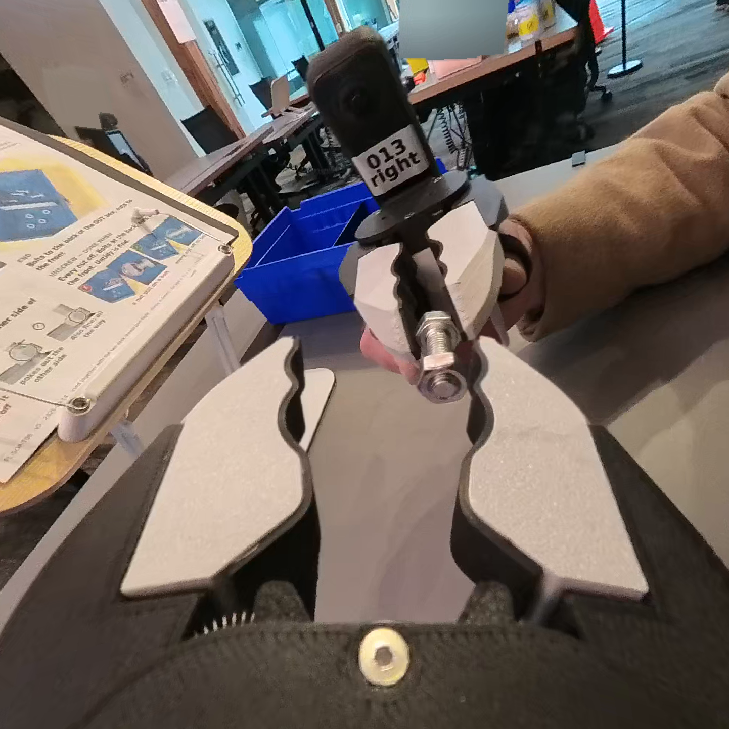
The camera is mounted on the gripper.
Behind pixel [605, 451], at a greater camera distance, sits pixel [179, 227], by 327 mm.
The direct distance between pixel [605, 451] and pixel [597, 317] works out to 350 mm.
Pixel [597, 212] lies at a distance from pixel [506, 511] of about 323 mm.
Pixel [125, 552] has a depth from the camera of 66 mm.
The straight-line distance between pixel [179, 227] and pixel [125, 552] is 402 mm.
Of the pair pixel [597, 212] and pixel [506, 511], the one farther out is pixel [597, 212].
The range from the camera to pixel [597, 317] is 377 mm.
